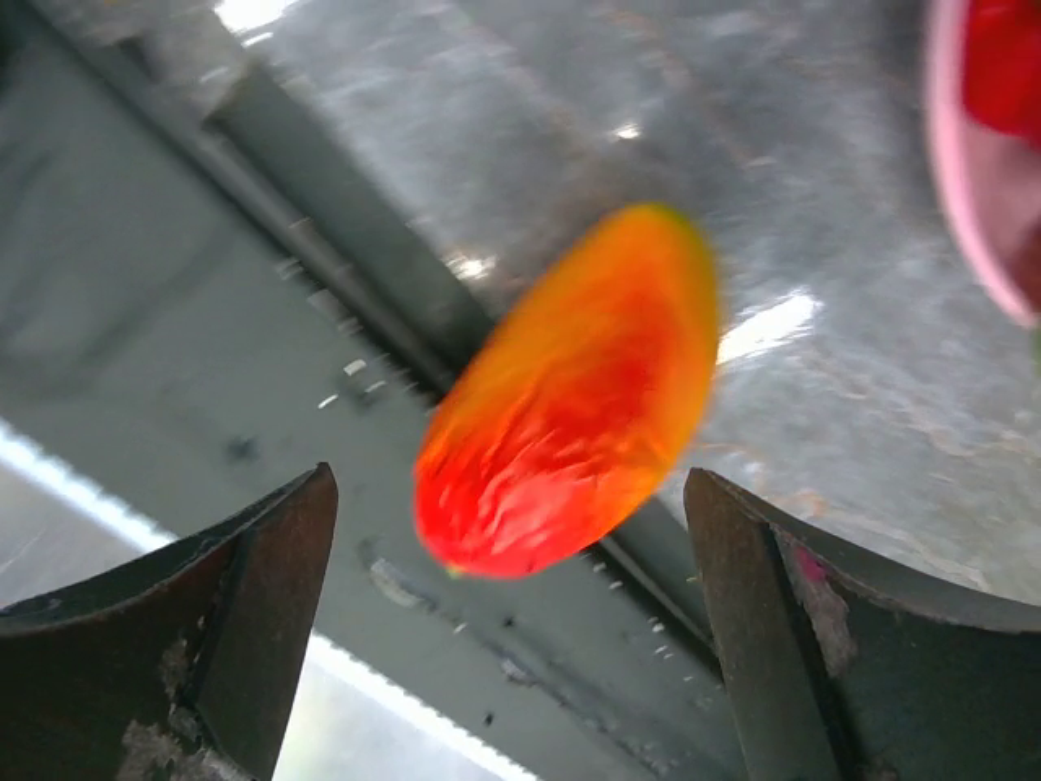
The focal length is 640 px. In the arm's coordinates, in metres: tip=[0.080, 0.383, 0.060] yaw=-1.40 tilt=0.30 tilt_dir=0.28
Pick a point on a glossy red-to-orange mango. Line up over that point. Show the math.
Glossy red-to-orange mango: pixel (571, 391)
Spot straight below the gripper: (509, 480)
Gap right in the image ≈ 0.014 m
Gap up in the image ≈ 0.022 m
Image right, in the arm's axes = (cos(yaw), sin(yaw)) = (cos(-1.40), sin(-1.40)) = (0.170, -0.985)
Image up, in the arm's axes = (-sin(yaw), cos(yaw)) = (0.985, 0.170)
Move = gap right * image right + gap up * image up = 0.014 * (0.170, -0.985) + 0.022 * (0.985, 0.170) = (0.024, -0.010) m
New position = tip + move = (0.080, 0.383) + (0.024, -0.010) = (0.104, 0.373) m
Length of the move = sqrt(0.024^2 + (-0.010)^2) = 0.026 m
Lined up before the move (within 0.02 m)? 0.026 >= 0.02, so no
